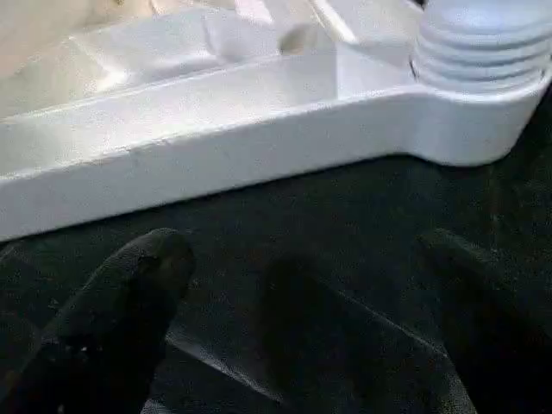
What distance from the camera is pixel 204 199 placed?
0.660 ft

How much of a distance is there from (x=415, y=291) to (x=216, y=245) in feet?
0.324

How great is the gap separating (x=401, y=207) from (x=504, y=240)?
0.047 meters

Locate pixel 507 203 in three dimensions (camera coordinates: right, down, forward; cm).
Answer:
(11.4, -0.5, 16.6)

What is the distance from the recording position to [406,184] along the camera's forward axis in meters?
0.185

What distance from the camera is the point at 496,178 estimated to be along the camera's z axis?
0.584 ft

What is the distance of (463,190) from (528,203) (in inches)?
1.14

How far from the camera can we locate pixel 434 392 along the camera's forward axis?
0.394 ft

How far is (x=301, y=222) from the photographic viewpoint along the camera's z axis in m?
0.179

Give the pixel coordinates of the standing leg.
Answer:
(484, 52)

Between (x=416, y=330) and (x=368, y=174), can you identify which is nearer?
(x=416, y=330)

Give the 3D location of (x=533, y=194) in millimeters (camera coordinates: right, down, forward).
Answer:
(127, -9, 167)

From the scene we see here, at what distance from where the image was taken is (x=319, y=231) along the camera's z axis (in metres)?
0.174

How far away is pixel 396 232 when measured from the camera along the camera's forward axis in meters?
0.166

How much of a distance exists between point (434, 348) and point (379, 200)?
0.078m

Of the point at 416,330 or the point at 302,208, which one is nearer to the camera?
the point at 416,330

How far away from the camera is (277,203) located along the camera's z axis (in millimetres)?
191
